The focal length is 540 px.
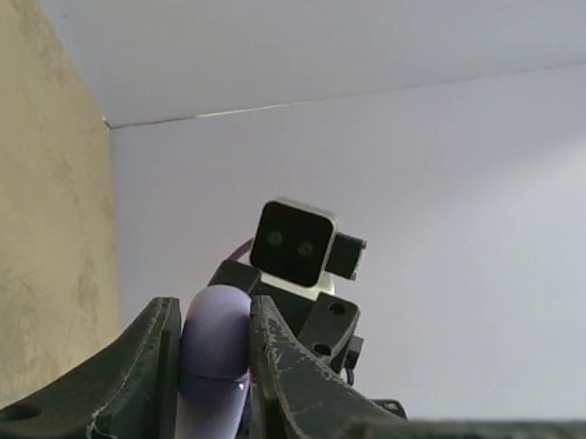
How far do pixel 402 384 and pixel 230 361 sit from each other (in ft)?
2.235

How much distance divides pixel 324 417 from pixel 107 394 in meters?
0.033

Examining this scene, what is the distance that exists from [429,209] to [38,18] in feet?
2.017

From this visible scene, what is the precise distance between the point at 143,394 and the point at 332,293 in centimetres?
22.8

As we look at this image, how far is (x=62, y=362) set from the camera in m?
0.495

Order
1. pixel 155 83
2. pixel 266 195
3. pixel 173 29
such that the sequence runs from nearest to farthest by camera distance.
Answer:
pixel 173 29
pixel 155 83
pixel 266 195

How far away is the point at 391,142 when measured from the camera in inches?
35.73

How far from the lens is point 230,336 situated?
138 mm

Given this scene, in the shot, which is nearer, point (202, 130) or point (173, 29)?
point (173, 29)

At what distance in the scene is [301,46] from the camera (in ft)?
2.568

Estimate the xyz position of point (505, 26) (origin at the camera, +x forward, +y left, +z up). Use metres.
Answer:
(0.838, -0.318, 0.291)

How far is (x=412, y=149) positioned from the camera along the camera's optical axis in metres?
0.906

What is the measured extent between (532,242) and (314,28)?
46.8cm

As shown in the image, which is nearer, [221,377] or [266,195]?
[221,377]

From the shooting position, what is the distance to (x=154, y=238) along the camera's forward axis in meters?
0.816

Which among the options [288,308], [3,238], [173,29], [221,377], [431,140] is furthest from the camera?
[431,140]

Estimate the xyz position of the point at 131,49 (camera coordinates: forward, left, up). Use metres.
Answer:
(0.708, 0.218, 0.231)

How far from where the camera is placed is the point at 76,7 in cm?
61.8

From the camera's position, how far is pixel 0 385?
0.364 metres

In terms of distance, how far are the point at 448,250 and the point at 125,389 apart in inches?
31.85

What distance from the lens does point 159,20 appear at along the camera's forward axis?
0.669 meters

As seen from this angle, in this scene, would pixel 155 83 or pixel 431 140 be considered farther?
pixel 431 140

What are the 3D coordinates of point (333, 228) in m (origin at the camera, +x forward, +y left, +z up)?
(0.296, -0.021, -0.005)
